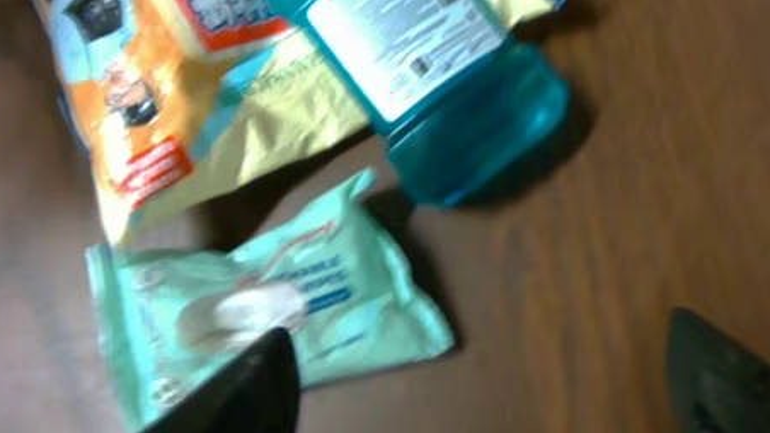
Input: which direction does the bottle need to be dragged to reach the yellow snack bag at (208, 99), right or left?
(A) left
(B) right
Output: A
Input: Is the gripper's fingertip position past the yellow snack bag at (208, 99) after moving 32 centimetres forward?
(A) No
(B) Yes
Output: B
